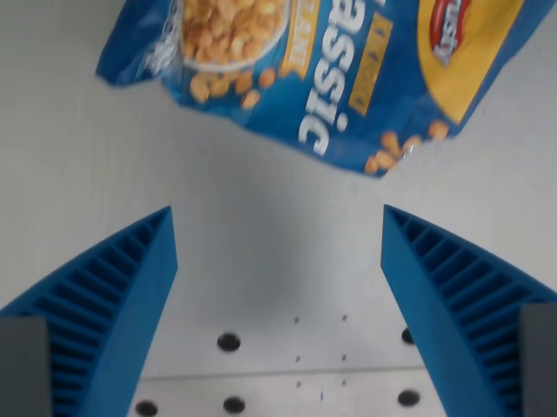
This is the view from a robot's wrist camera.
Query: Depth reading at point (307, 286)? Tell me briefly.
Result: Point (307, 286) sits about 38.4 centimetres away.
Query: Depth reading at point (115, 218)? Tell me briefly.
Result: Point (115, 218) sits about 35.9 centimetres away.
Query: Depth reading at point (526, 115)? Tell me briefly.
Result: Point (526, 115) sits about 33.4 centimetres away.
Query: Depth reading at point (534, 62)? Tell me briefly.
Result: Point (534, 62) sits about 32.1 centimetres away.
